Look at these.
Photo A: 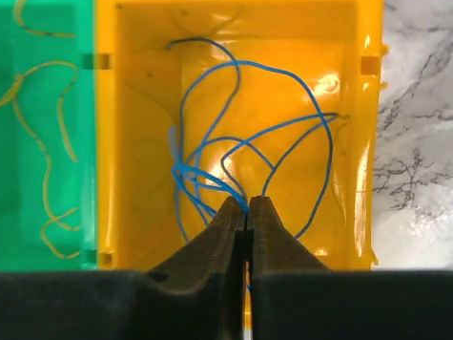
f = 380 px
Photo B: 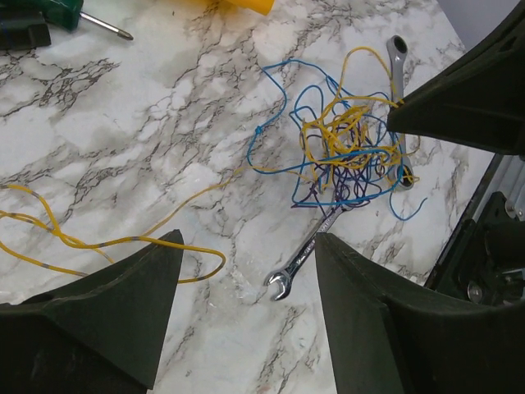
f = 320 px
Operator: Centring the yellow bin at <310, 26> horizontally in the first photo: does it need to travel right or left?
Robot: Left.
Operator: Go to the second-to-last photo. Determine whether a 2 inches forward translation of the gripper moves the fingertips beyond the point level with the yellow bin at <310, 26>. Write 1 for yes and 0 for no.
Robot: 0
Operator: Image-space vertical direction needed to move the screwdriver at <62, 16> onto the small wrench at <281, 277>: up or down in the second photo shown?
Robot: Down.
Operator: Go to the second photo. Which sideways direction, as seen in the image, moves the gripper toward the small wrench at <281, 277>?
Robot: Right.
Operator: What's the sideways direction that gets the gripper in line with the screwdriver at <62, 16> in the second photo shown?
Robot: Left.
